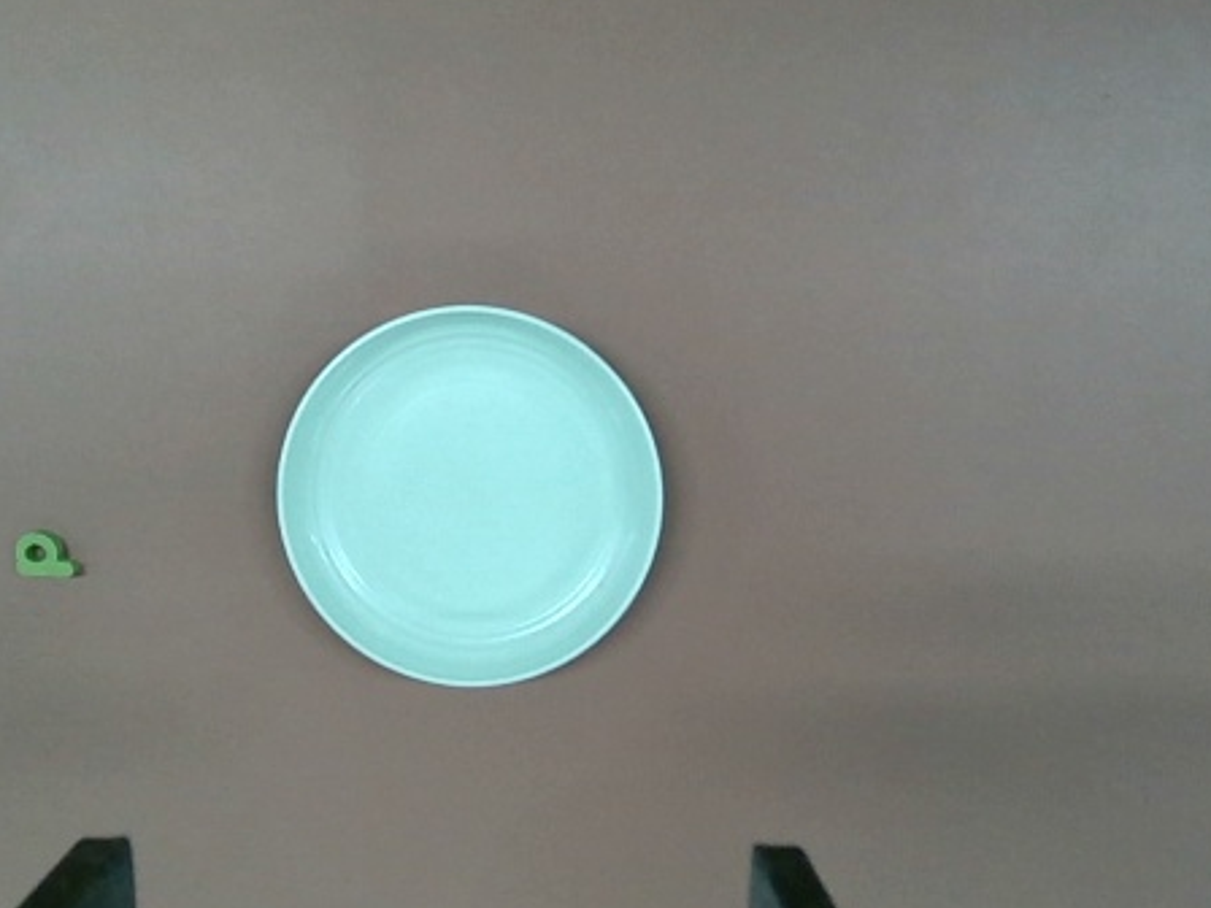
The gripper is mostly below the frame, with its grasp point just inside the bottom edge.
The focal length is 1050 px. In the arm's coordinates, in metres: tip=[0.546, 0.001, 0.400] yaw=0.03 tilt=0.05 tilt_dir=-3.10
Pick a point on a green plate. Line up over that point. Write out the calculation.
Green plate: pixel (468, 463)
Going straight down, the gripper lands at: (530, 513)
Offset right in the image ≈ -0.032 m
Offset up in the image ≈ 0.027 m
Image right, in the arm's axes = (cos(yaw), sin(yaw)) = (cos(0.03), sin(0.03)) = (1.000, 0.030)
Image up, in the arm's axes = (-sin(yaw), cos(yaw)) = (-0.030, 1.000)
Move = offset right × image right + offset up × image up = -0.032 × (1.000, 0.030) + 0.027 × (-0.030, 1.000) = (-0.033, 0.026) m
Target = tip + move = (0.546, 0.001) + (-0.033, 0.026) = (0.513, 0.027) m
Length of the move = √((-0.033)² + 0.026²) = 0.042 m
Lined up to begin with (within 0.02 m)? 0.042 ≥ 0.02, so no
